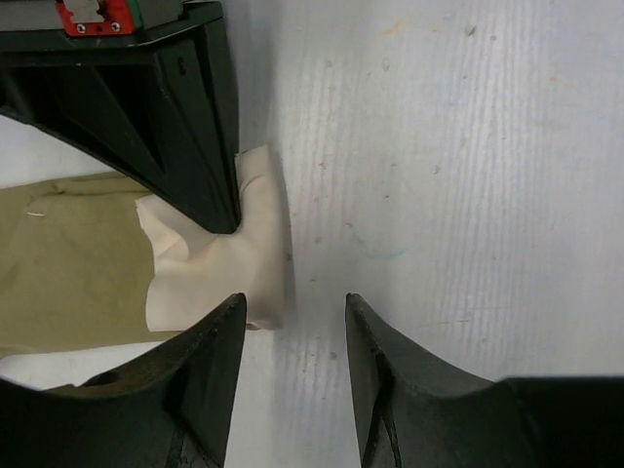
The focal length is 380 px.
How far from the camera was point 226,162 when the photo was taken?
0.497 feet

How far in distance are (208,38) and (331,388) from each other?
15.4cm

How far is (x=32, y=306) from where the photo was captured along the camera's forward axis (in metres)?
0.200

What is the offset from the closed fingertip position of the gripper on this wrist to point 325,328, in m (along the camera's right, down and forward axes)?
(0.011, 0.017, 0.027)

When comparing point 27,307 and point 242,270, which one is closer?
point 242,270

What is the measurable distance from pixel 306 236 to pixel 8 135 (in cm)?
16.9

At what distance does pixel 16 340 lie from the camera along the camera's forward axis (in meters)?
0.203

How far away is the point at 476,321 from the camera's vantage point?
0.535 ft

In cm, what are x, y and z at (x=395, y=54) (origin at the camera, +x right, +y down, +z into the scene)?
(3.3, -7.8, 16.1)

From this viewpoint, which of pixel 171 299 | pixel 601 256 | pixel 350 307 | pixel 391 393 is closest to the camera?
pixel 391 393

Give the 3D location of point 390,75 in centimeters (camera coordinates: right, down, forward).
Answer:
(3.1, -6.9, 16.2)

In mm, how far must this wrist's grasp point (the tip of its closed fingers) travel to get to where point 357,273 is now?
35

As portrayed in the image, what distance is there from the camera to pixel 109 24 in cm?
10.0

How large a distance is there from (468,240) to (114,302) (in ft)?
0.563

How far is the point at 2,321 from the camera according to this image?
0.200m

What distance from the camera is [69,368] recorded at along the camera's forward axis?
20.3 centimetres

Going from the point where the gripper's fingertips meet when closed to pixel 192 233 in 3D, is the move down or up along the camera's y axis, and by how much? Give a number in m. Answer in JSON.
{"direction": "up", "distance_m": 0.026}

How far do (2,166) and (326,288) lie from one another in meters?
0.184

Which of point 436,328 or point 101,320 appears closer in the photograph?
point 436,328

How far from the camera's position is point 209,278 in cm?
17.5

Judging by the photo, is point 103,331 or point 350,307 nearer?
point 350,307

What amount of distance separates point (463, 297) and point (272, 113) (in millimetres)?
118

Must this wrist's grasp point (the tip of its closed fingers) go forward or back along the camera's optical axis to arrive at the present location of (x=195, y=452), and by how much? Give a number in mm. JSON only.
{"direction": "back", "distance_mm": 68}

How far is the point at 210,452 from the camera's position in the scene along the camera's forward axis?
91 mm

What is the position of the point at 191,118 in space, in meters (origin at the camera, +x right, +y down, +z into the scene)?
(-0.042, -0.039, 0.125)

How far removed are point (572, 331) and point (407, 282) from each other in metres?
0.071

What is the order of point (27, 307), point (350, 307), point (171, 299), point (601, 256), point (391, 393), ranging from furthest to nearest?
point (27, 307) → point (171, 299) → point (601, 256) → point (350, 307) → point (391, 393)
